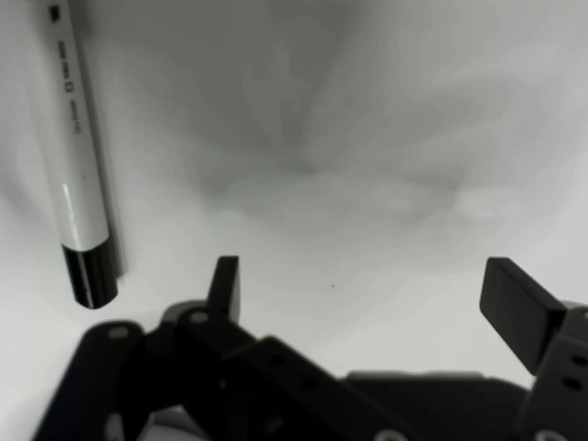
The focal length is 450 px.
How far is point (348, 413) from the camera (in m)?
0.07
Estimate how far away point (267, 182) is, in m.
0.19
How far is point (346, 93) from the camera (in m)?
0.17
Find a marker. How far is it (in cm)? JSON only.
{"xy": [59, 94], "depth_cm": 17.1}
